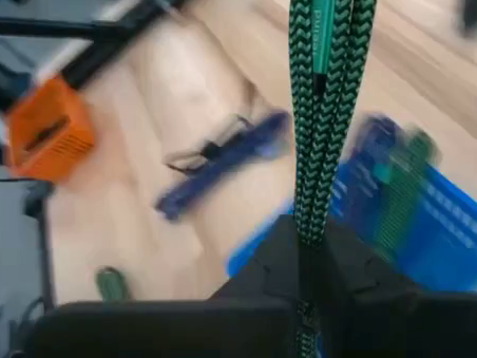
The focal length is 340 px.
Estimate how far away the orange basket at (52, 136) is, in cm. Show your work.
Real size ~ 14.1 cm
Edges: (10, 171), (81, 100)
Apparent size = sqrt((81 - 10)**2 + (171 - 100)**2) = 100 px
Distance = focal length * real size / apparent size = 340 * 14.1 / 100 = 47.9 cm
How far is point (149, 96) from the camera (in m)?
0.48
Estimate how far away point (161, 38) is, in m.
0.54
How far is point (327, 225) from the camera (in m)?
0.10
